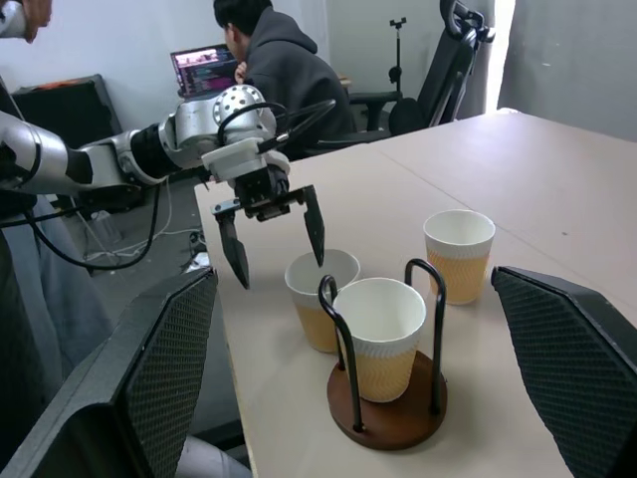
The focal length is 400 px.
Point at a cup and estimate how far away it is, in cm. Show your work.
Location: (459, 236)
Edge pixels: (459, 210), (459, 304)
Apparent size = 304 - 210 = 94 px
Actual size: about 10.1 cm
Depth = focal length * actual size / apparent size = 400 * 10.1 / 94 = 43.0 cm
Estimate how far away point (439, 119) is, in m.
1.250
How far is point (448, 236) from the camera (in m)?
0.434
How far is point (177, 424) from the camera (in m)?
0.075
